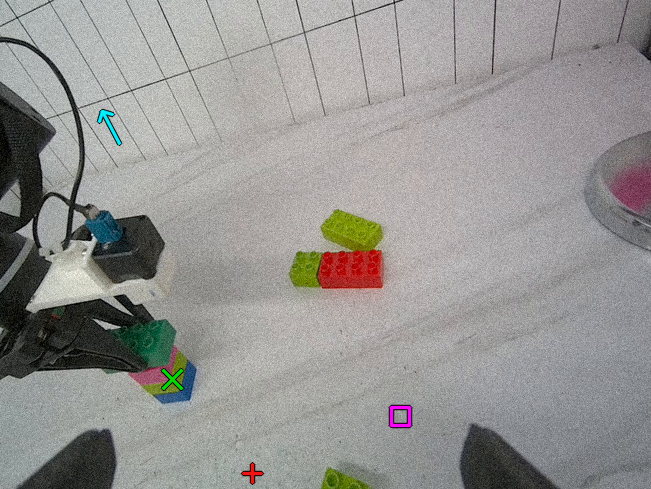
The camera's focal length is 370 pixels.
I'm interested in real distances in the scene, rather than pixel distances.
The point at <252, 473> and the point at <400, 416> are 12.5 centimeters apart.
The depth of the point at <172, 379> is 32.7 centimeters.
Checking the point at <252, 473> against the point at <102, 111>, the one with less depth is the point at <252, 473>.
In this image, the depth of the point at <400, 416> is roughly 29.6 centimeters.
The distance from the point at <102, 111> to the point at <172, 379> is 58.8 centimeters.
